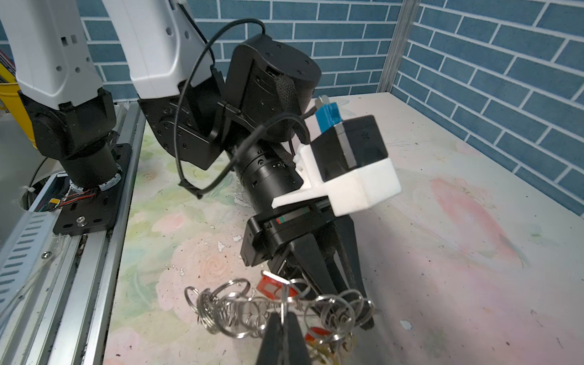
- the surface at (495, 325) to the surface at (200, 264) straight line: 13.7 inches
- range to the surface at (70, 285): 10.6 inches
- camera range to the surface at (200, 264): 11.7 inches
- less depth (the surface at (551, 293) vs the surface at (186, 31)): the surface at (186, 31)
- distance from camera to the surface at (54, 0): 8.1 inches
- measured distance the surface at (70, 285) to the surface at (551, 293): 23.3 inches
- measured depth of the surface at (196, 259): 11.8 inches
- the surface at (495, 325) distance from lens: 11.0 inches
